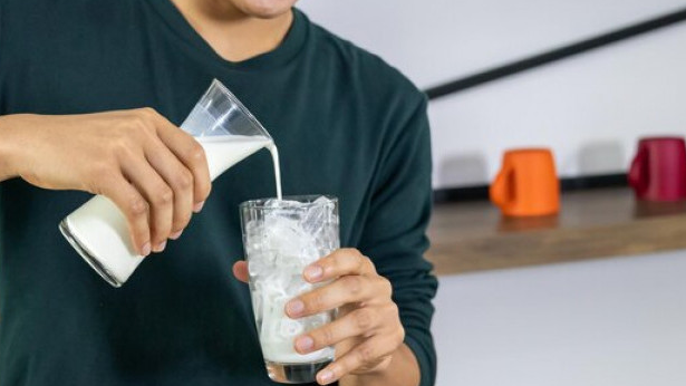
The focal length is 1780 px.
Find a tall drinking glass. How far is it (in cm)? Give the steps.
Pixel: (222, 155)
Edge pixels: (84, 258), (247, 111)
Apparent size = √((247 - 84)² + (258 - 111)²) = 219 px
True size ≈ 18.4 cm
Distance from the camera = focal length × true size / apparent size = 1780 × 18.4 / 219 = 149.6 cm
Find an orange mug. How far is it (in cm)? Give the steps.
Pixel: (527, 184)
Edge pixels: (514, 216), (539, 150)
Apparent size = √((539 - 514)² + (216 - 150)²) = 71 px
True size ≈ 9.8 cm
Distance from the camera = focal length × true size / apparent size = 1780 × 9.8 / 71 = 245.7 cm
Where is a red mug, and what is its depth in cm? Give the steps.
Pixel: (662, 170)
Edge pixels: (660, 137), (662, 201)
Apparent size = √((662 - 660)² + (201 - 137)²) = 64 px
True size ≈ 9.0 cm
Distance from the camera = focal length × true size / apparent size = 1780 × 9.0 / 64 = 250.3 cm
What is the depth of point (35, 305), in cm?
163.2
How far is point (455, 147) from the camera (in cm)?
267.8
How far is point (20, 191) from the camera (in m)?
1.63
